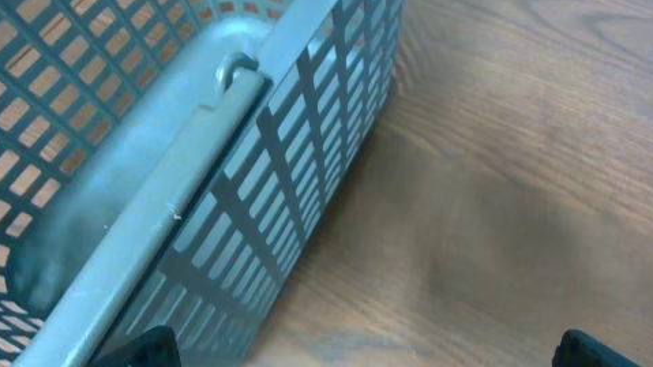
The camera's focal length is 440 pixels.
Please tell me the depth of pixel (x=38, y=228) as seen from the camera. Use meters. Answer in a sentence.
The z-distance from the camera to pixel (x=38, y=228) is 0.428 meters.

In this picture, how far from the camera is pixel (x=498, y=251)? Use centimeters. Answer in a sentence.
Pixel (x=498, y=251) appears at a camera distance of 39.0 centimeters.

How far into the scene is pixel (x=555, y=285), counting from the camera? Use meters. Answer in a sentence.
In this image, the depth of pixel (x=555, y=285) is roughly 0.370 meters.

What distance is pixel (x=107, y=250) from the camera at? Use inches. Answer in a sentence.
The distance between the lens and pixel (x=107, y=250) is 5.3 inches.

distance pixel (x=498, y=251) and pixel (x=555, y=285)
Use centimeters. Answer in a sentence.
Pixel (x=498, y=251) and pixel (x=555, y=285) sit about 5.7 centimeters from each other.

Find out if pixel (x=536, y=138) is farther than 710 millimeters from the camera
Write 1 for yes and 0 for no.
0

